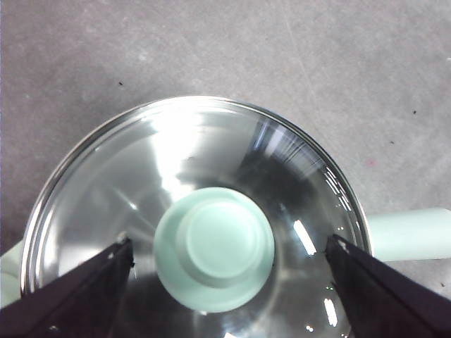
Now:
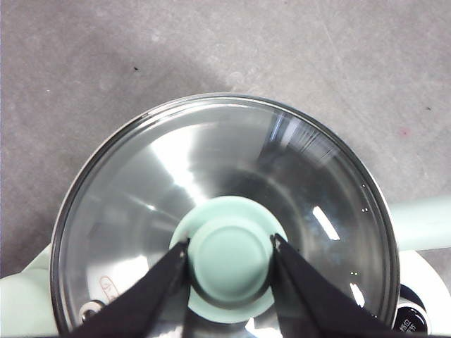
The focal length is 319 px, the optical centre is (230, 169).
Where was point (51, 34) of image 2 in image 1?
[37, 43]
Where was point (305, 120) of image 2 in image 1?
[292, 129]
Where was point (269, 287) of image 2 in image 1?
moved
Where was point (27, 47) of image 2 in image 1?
[10, 53]
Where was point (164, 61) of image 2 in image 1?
[149, 79]
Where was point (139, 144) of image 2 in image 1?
[130, 136]
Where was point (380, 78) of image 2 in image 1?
[349, 112]
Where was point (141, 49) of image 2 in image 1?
[127, 66]
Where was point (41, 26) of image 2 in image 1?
[28, 35]
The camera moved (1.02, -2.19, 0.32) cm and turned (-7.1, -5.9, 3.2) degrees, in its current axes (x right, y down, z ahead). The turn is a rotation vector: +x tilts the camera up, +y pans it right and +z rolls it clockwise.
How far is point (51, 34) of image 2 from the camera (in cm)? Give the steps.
Same point in image 1: (37, 43)
Lens distortion: small
Corrected for the turn = (37, 43) rotated by (7.1, 5.9, -3.2) degrees = (63, 14)
Shift in y = 14 − 34 = -20 px
Pixels from centre = 14 − 169 = -155 px
Depth = (focal length × move down − pixels from centre × move ahead) ÷ shift = (319 × (-2.19) − (-155) × 0.32) ÷ (-20) = (-698.61 − (-49.6)) ÷ (-20) = -649.01 ÷ (-20) = 32.5 cm
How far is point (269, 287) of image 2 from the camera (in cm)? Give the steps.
Same point in image 1: it moved, so can't triangulate
Estimated depth ≈ 11.0 cm
